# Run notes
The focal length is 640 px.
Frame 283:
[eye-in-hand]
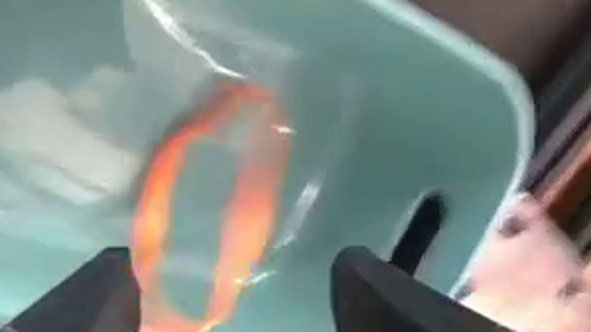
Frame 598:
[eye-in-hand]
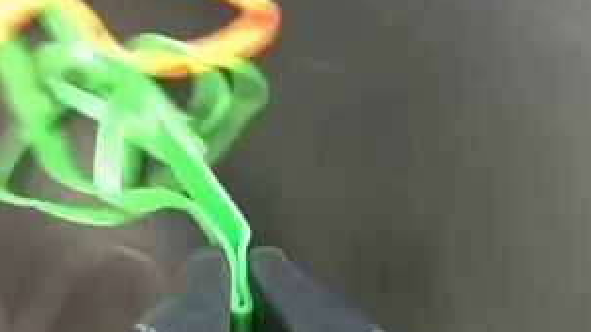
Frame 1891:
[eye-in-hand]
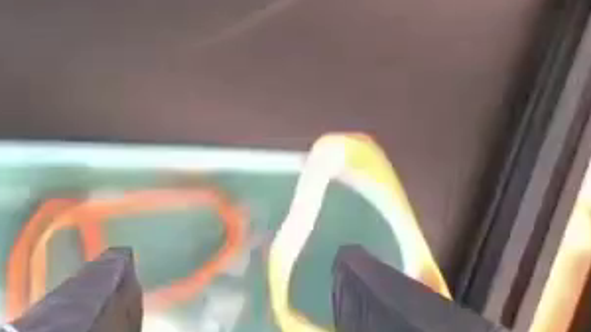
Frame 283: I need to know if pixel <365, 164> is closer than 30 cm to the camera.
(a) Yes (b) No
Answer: (a) Yes
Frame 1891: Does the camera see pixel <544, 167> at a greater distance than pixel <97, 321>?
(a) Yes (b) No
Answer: (a) Yes
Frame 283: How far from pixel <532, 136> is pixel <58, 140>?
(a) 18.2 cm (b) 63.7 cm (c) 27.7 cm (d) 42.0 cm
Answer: (a) 18.2 cm
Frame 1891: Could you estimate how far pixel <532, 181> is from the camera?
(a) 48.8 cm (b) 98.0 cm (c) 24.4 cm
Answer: (c) 24.4 cm
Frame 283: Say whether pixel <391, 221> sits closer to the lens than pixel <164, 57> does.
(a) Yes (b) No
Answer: (b) No
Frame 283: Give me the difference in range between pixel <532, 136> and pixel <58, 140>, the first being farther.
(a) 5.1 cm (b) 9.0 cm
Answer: (b) 9.0 cm
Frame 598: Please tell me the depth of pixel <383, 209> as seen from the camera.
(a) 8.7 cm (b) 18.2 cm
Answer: (b) 18.2 cm
